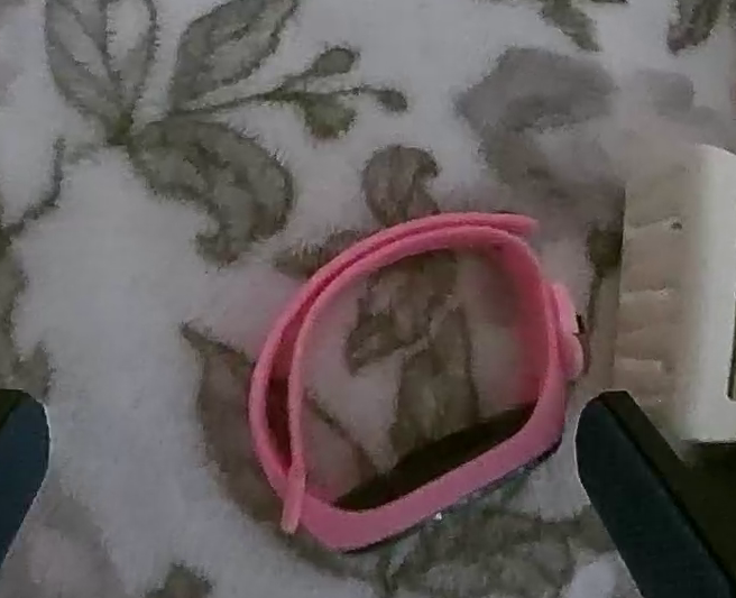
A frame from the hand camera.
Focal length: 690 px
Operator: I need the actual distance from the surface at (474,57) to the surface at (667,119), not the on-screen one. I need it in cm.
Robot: Best guess: 4.6 centimetres.
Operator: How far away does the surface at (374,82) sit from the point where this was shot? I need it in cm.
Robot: It's roughly 13.3 centimetres from the lens.
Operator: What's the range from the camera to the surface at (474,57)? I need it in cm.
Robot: The depth is 13.6 centimetres.
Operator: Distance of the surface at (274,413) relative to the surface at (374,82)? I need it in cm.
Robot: It's about 6.7 centimetres.
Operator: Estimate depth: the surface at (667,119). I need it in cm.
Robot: Roughly 14.0 centimetres.
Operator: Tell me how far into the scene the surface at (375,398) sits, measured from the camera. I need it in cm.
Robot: I'd say 12.9 centimetres.
